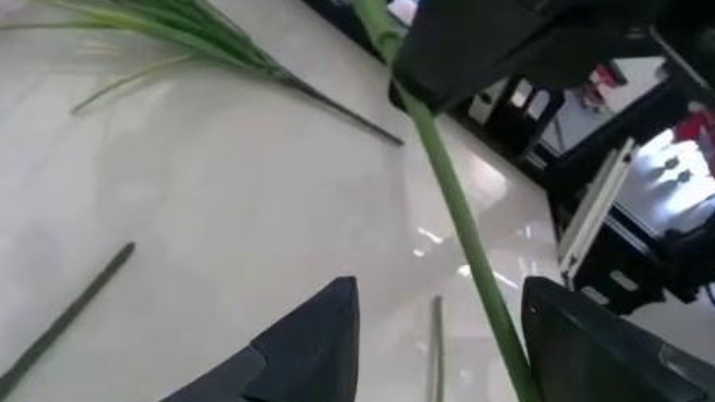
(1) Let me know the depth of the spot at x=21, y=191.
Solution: approximately 22.7 cm
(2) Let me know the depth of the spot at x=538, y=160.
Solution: approximately 57.6 cm
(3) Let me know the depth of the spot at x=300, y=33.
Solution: approximately 43.3 cm
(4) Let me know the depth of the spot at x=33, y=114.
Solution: approximately 24.9 cm
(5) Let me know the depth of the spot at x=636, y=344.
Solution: approximately 7.1 cm
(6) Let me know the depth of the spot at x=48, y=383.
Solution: approximately 19.5 cm
